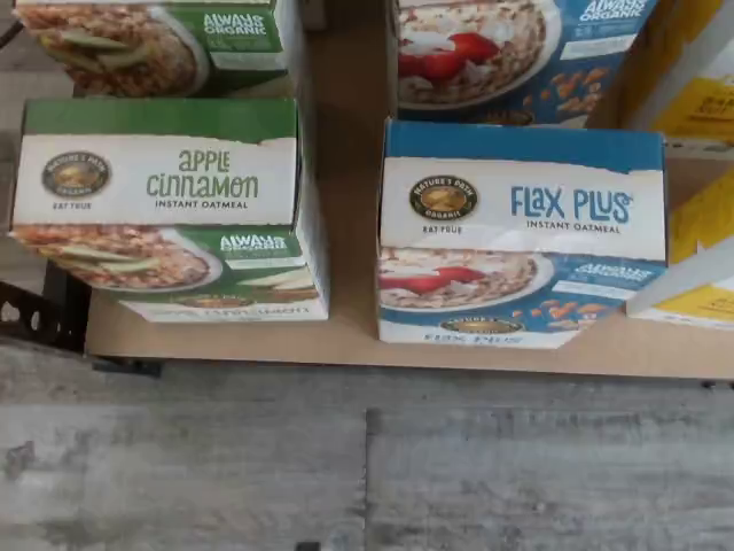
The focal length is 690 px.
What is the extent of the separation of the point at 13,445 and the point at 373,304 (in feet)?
1.045

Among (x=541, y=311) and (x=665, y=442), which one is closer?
(x=541, y=311)

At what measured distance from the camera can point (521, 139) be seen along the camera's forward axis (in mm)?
307

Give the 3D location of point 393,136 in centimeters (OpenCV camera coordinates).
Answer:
(0.8, -6.8, 30.9)

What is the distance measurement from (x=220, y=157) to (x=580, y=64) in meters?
0.205

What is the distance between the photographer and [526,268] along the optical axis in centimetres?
31.4

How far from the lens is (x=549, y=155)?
305 millimetres

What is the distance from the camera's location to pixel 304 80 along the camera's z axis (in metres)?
0.428

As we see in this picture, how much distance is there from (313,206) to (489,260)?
102 millimetres

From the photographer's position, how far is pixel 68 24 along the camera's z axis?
335mm

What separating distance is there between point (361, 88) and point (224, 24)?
8.29 inches

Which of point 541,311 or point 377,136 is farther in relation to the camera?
point 377,136

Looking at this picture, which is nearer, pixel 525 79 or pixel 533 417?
pixel 525 79

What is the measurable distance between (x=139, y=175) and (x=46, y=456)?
352 mm

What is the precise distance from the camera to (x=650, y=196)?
30.0 cm

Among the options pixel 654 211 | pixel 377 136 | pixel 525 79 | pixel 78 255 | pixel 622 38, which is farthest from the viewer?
pixel 377 136

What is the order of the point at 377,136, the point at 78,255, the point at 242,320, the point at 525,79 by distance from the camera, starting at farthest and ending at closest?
the point at 377,136 > the point at 242,320 > the point at 525,79 > the point at 78,255

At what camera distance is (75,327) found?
0.481 m

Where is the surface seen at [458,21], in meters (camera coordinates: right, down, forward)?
(0.039, -0.127, 0.332)

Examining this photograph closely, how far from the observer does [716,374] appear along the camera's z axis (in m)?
0.488

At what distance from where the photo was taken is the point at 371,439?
1.818ft

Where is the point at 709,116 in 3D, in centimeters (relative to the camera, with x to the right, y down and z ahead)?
(21.2, -10.9, 44.4)

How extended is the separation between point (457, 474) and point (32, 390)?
351mm
